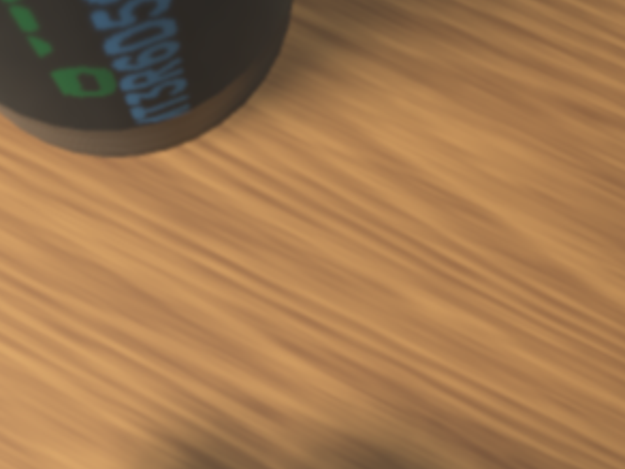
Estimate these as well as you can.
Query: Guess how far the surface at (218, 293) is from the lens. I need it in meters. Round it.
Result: 0.12 m
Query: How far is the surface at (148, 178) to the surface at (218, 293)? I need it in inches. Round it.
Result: 1 in
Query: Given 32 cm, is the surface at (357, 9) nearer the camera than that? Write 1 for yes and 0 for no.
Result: 1
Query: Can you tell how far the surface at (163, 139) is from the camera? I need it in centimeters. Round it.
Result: 12 cm
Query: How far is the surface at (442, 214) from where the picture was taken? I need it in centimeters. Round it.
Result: 13 cm
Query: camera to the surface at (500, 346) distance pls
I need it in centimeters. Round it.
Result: 13 cm
